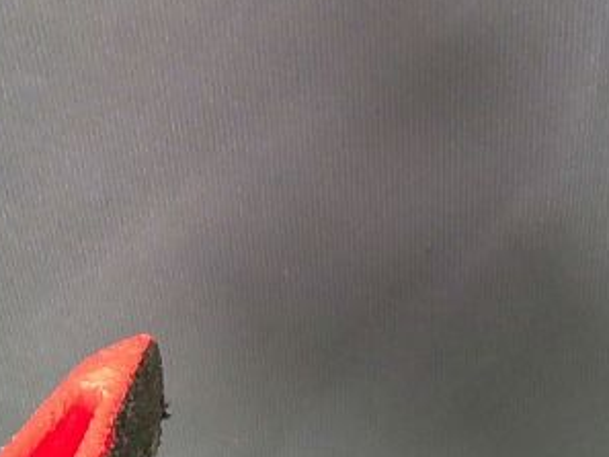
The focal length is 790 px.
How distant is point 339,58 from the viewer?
161 millimetres

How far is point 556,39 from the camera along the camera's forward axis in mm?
159

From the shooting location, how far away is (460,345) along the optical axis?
194 millimetres

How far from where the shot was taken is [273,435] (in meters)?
0.208

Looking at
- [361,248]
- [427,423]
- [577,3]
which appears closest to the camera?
[577,3]

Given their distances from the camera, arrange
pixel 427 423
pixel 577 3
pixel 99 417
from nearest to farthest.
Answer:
pixel 99 417, pixel 577 3, pixel 427 423

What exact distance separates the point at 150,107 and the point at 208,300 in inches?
1.92

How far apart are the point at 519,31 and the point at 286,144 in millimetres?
54

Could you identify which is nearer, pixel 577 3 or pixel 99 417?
pixel 99 417

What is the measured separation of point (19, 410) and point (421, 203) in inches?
4.47

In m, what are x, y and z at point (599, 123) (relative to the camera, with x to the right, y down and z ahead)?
(0.064, -0.023, 0.167)

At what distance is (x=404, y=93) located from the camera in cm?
16.5

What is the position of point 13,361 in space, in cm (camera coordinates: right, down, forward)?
(-7.1, 3.2, 19.8)

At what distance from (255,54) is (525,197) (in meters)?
0.068

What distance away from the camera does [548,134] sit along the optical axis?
16.9 centimetres

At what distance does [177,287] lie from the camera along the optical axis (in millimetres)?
188

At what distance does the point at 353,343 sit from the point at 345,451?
1.34 inches

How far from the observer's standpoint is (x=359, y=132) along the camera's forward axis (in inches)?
6.65

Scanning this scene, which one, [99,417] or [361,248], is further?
[361,248]

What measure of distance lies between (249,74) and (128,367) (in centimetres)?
8.7

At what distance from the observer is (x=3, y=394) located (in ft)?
0.664

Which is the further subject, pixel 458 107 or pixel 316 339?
pixel 316 339

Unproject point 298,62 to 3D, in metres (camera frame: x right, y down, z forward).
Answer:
(-0.001, -0.034, 0.162)
